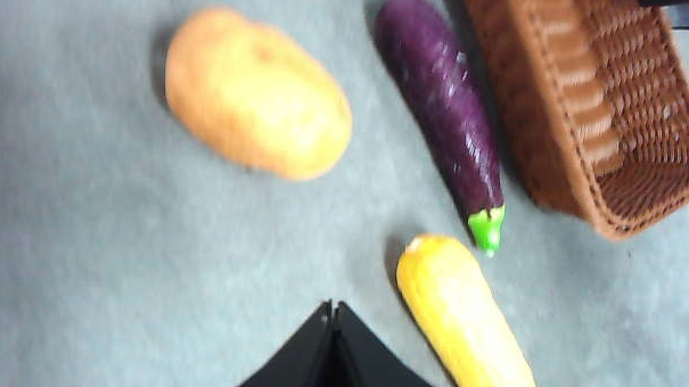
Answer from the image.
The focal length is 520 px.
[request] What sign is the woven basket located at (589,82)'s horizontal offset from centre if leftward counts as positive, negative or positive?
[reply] negative
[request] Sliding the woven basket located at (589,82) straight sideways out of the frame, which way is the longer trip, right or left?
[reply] left
